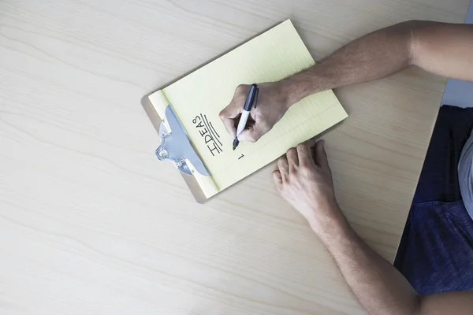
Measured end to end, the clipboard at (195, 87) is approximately 0.329 meters.
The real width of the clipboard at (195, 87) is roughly 0.210 meters.
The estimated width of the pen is 0.011 meters.
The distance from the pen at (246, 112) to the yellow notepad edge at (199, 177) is 0.153 meters.
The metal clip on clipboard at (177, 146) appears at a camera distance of 1.132 meters.
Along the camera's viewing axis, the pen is 1.062 meters out.
